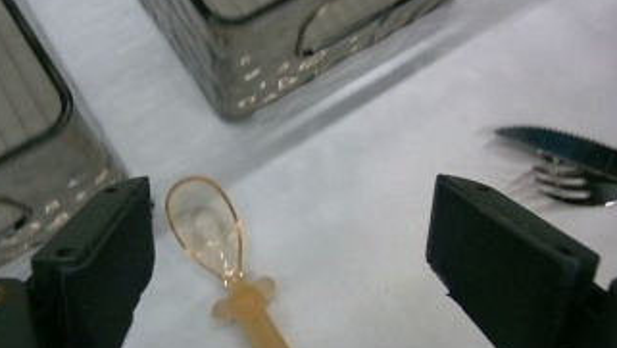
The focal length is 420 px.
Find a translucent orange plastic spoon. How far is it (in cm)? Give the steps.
Location: (200, 216)
Opposite edges: (214, 308), (271, 280)
Size in the image = √((271 − 214)² + (308 − 280)²) = 64 px
True size ≈ 2.6 cm
Depth = focal length × true size ÷ size in the image = 420 × 2.6 ÷ 64 = 17.1 cm
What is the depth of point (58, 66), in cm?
20.7
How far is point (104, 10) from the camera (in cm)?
21.7
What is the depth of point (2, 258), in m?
0.17
